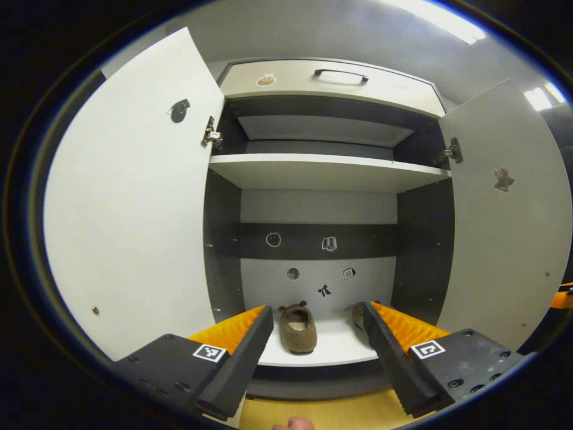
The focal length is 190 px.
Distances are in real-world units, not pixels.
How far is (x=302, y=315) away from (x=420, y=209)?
1.480 ft

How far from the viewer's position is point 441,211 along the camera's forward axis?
0.317 m

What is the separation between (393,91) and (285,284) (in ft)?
2.207

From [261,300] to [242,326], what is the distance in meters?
0.501

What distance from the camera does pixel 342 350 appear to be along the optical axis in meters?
0.311

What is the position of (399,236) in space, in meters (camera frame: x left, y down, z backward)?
(-0.353, 0.079, -0.523)

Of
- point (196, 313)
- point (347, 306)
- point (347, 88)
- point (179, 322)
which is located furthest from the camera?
point (347, 306)

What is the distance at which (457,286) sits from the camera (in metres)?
0.229

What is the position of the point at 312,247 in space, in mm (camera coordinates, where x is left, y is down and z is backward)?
(-76, 111, -558)

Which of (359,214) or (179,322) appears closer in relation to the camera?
(179,322)

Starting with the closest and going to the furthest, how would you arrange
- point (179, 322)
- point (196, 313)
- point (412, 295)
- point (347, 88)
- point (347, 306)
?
point (179, 322) → point (196, 313) → point (347, 88) → point (412, 295) → point (347, 306)

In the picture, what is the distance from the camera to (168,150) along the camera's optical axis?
0.616ft

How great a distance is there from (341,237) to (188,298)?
457 millimetres

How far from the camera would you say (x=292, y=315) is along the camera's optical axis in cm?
45.0

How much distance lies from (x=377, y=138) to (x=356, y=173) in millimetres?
253

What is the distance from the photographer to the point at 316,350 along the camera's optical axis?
0.325 metres

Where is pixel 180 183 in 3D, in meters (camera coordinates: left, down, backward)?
(0.146, -0.049, -0.229)

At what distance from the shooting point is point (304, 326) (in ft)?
1.387

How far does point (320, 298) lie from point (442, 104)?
74.4 centimetres

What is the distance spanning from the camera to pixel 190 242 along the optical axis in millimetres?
256

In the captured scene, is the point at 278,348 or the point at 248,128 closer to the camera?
the point at 278,348

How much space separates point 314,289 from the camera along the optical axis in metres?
0.547

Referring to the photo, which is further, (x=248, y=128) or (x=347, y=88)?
(x=248, y=128)
